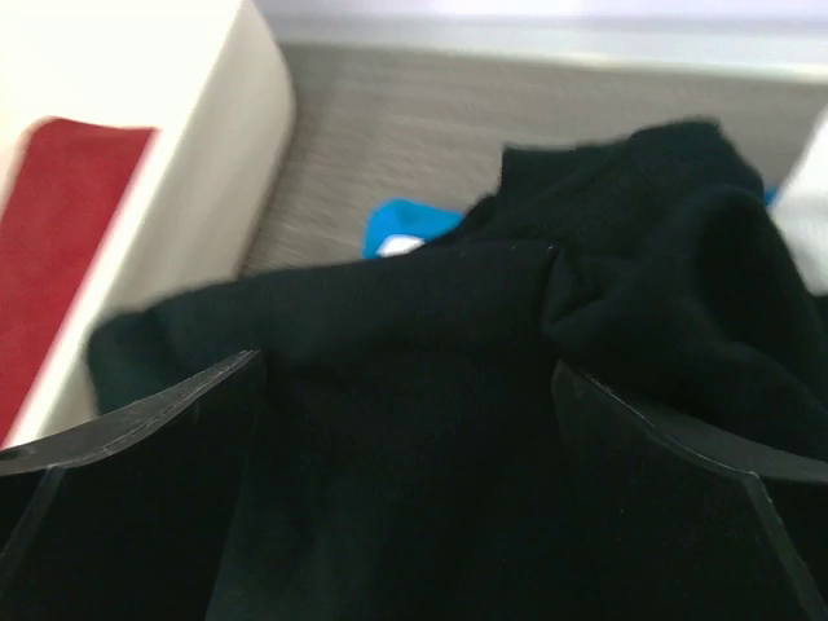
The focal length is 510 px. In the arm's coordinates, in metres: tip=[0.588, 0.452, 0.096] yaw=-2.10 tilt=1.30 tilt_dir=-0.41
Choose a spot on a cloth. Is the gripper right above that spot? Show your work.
Cloth: at (406, 494)
Spot straight below the gripper: (406, 371)
Offset right in the picture ≈ 0.005 m
Offset up in the picture ≈ -0.035 m
Picture right, in the arm's axes = (cos(yaw), sin(yaw)) = (cos(-2.10), sin(-2.10)) = (-0.505, -0.863)
Picture up, in the arm's axes = (-sin(yaw), cos(yaw)) = (0.863, -0.505)
Move = offset right * picture right + offset up * picture up = 0.005 * (-0.505, -0.863) + (-0.035) * (0.863, -0.505) = (-0.033, 0.013) m
New position = tip + move = (0.588, 0.452) + (-0.033, 0.013) = (0.555, 0.465) m
Length of the move = sqrt((-0.033)^2 + 0.013^2) = 0.035 m
Lined up (within 0.02 m)? 0.035 >= 0.02, so no
